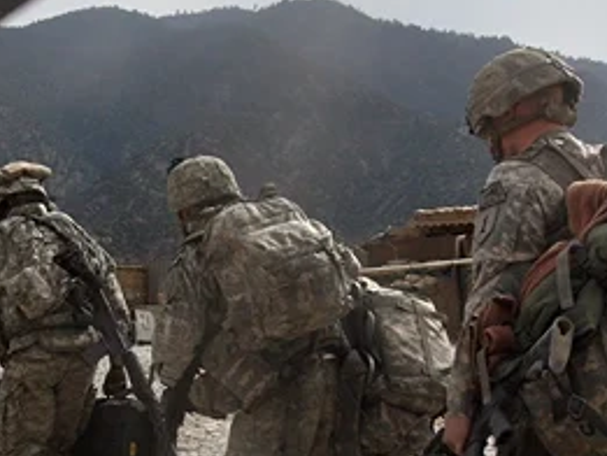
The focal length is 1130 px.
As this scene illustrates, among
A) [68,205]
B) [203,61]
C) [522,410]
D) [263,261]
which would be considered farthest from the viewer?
[203,61]

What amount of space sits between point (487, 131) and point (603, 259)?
675mm

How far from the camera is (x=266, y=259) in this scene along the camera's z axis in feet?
11.8

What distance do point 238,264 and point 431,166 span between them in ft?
199

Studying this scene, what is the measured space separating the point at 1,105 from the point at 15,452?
71678mm

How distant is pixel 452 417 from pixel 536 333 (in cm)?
27

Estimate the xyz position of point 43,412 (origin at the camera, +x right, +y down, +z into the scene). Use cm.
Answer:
(-106, 75, 448)

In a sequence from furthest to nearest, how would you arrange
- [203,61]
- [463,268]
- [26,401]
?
[203,61]
[463,268]
[26,401]

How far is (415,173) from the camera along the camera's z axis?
6343 cm

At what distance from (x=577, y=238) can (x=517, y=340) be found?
262mm

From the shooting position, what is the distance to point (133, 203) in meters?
58.0

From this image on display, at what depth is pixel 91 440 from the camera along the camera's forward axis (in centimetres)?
459

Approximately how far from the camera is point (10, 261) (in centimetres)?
448

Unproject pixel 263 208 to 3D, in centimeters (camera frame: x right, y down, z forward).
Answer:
(-14, -6, 382)

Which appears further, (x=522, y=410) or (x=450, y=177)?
(x=450, y=177)

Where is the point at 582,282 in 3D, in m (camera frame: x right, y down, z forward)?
(0.60, 0.13, 2.59)

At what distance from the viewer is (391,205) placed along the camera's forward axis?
5964cm

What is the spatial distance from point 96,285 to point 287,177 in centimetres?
5898

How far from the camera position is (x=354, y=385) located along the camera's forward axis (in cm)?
378

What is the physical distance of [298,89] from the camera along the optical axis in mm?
75494

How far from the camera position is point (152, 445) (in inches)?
176

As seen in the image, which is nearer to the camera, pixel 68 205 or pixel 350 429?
pixel 350 429

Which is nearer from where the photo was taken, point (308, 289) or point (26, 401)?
point (308, 289)
